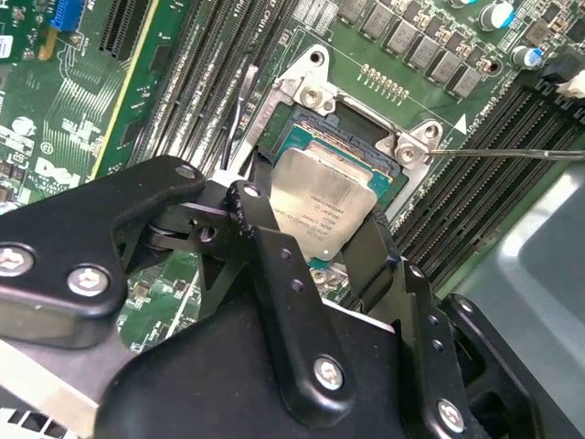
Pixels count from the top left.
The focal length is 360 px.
Question: Estimate the true distance between the open socket at (343, 133) and point (573, 134). Answer in centimeters.
Answer: 9.6 cm

Question: What distance separates the open socket at (343, 133) from the camera, in centimeters?
Answer: 14.9 cm

Question: If you stretched a string from the cpu at (322, 198) straight to point (203, 228), how long would it be, in centimeters?
Answer: 5.4 cm

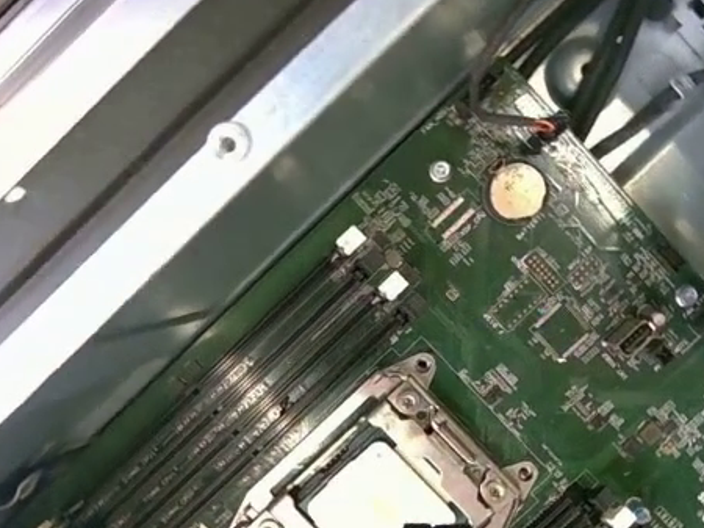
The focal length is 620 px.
Question: Estimate the true distance between point (531, 459) and the green motherboard at (589, 320). Answer in centimeters.
Answer: 5.6 cm

Question: What distance separates the green motherboard at (589, 320) from the camera, in centimeters?
Answer: 22.2 cm

Question: If you stretched a string from point (201, 32) straight to point (415, 403), how long would it be, in centimeters?
Answer: 16.7 cm

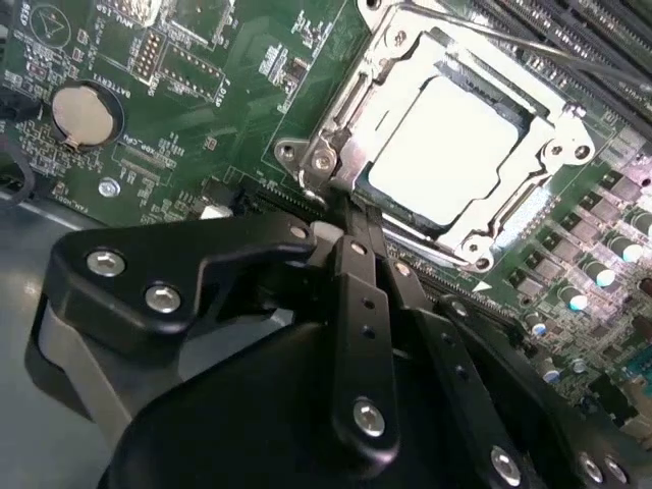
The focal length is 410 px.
Question: Estimate the true distance between the motherboard at (174, 113) and the cpu at (440, 152). Answer in centimeters.
Answer: 9.5 cm

Question: What distance separates the cpu at (440, 152) from the camera, in centimeters?
Answer: 14.2 cm

Question: If you stretched a string from point (159, 274) straight to point (512, 106), how long would it be, in centimeters?
Answer: 12.8 cm

